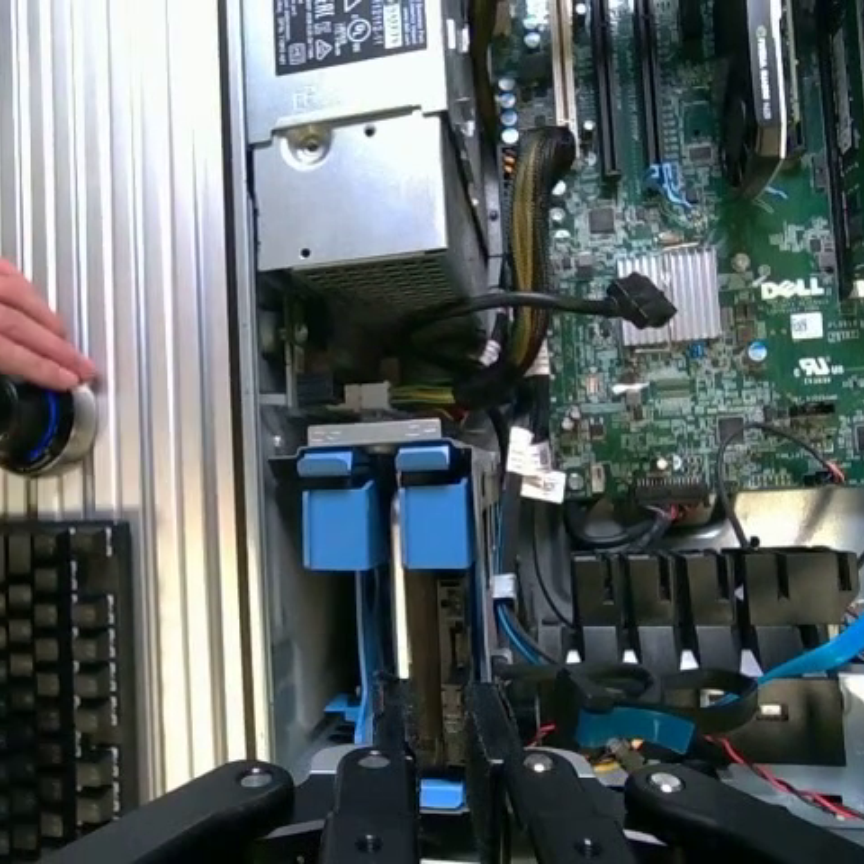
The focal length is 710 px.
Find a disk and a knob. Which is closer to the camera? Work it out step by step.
Disk: pixel (398, 612), depth ≈ 23.4 cm
Knob: pixel (24, 418), depth ≈ 39.7 cm
Comparison: 23.4 < 39.7
Answer: disk
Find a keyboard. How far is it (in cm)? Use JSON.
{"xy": [24, 665], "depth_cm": 39.9}
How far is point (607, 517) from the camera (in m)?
0.35
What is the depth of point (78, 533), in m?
0.40
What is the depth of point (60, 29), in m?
0.46
